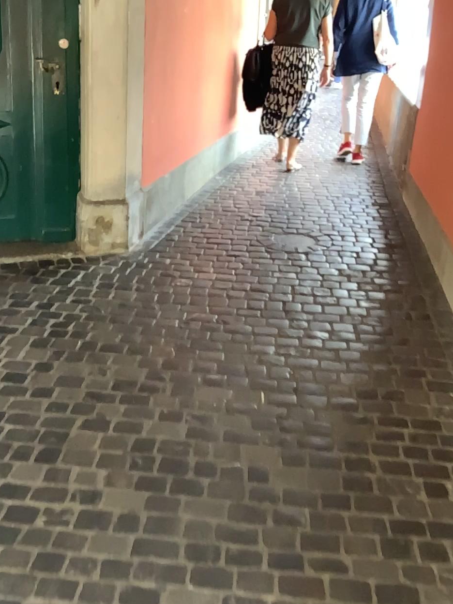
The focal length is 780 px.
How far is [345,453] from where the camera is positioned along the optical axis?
8.48ft

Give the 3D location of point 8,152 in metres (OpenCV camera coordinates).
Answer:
(-1.14, -0.78, 4.02)

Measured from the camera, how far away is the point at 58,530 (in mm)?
2206

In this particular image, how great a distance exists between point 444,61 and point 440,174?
622 millimetres

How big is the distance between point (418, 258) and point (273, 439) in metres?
2.02

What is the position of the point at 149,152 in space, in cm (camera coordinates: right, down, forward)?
(-43, -84, 434)

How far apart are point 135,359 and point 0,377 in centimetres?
52

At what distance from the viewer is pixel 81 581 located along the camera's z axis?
6.68 feet

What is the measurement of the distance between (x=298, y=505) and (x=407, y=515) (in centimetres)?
32

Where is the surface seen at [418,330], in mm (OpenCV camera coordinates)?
(854, 126, 3474)

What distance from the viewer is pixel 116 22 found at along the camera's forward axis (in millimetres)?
3858

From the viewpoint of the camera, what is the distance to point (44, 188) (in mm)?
4145

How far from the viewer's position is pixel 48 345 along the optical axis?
10.6ft

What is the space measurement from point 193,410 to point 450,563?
40.3 inches

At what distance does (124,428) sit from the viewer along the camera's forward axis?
106 inches

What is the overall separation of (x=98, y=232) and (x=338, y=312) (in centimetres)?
137

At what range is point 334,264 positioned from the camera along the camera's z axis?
4153mm

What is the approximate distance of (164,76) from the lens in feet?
14.2
